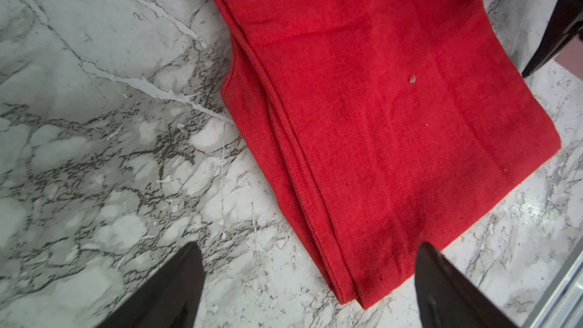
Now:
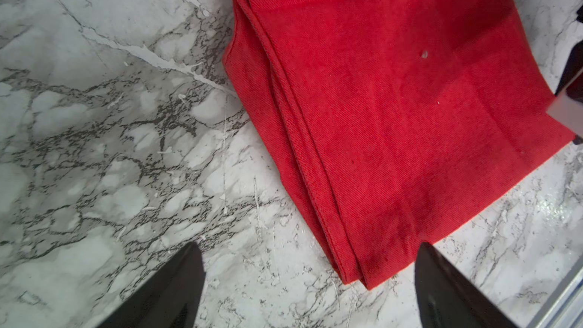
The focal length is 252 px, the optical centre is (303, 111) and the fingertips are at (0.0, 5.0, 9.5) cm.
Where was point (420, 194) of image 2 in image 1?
[411, 212]
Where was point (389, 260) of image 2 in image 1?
[384, 279]
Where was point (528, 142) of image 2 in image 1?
[510, 160]
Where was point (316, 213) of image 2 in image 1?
[313, 236]
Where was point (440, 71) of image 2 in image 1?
[427, 95]
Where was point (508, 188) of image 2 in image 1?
[493, 205]
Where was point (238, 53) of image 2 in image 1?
[236, 84]
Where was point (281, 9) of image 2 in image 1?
[277, 42]
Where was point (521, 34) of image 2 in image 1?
[501, 57]
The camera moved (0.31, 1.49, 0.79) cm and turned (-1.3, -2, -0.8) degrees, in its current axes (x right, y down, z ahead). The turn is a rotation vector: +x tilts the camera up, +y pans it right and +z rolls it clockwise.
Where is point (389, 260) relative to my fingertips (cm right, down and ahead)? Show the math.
Same point in image 1: (384, 279)
Lens distortion: small, but non-square pixels can throw off triangulation
Depth by eye ≈ 20.1 cm
Right of the camera ≈ 6.9 cm
Down from the camera ≈ 11.1 cm
From the fingertips = (right, down, depth) - fingertips = (6.9, 11.1, 20.1) - (0.0, 5.0, 9.5) = (6.9, 6.1, 10.6) cm
Would the fingertips close on that exact spot? no
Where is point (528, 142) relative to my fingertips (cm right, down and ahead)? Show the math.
Same point in image 1: (510, 160)
Lens distortion: small, but non-square pixels can throw off triangulation
Depth by eye ≈ 22.5 cm
Right of the camera ≈ 20.1 cm
Down from the camera ≈ 2.6 cm
From the fingertips = (right, down, depth) - fingertips = (20.1, 2.6, 22.5) - (0.0, 5.0, 9.5) = (20.1, -2.4, 13.0) cm
Would the fingertips close on that exact spot? no
